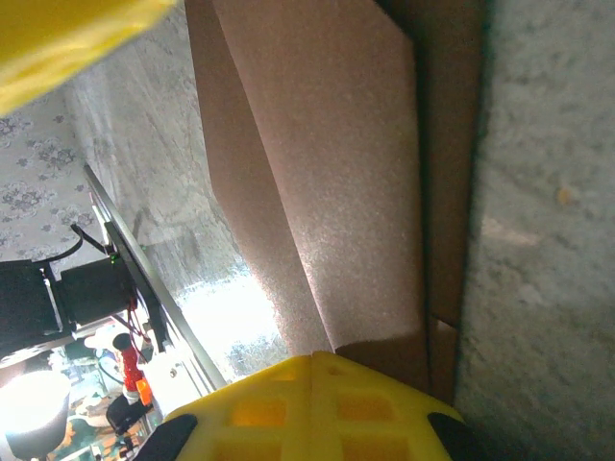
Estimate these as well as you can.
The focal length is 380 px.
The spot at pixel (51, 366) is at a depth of 629mm.
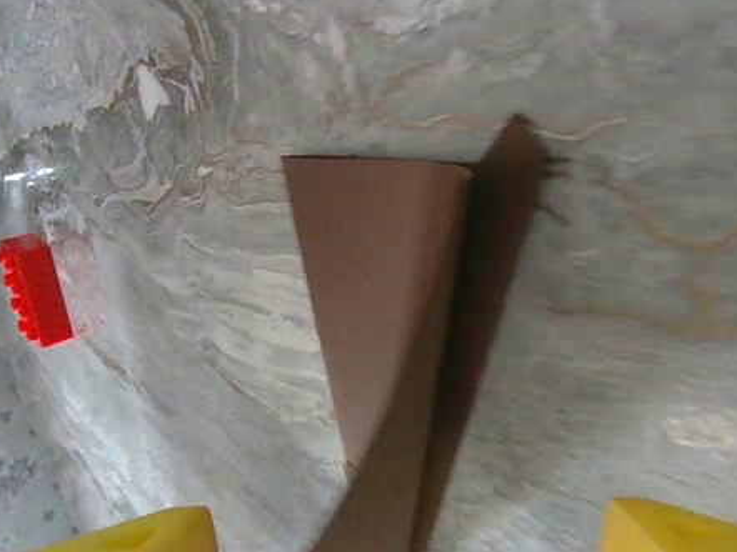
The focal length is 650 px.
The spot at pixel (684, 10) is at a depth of 93mm.
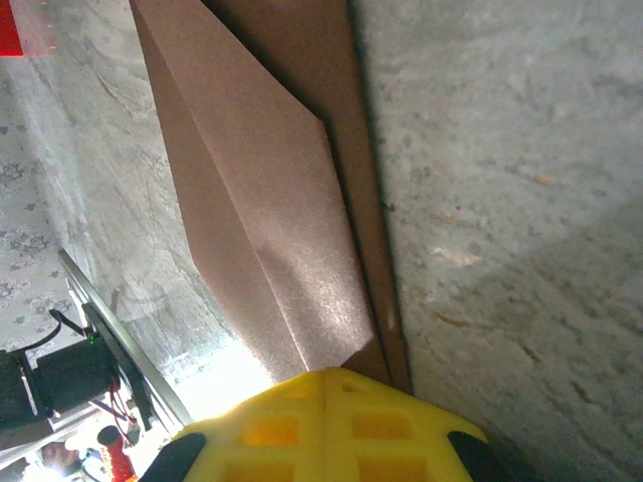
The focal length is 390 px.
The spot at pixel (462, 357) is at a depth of 63mm.
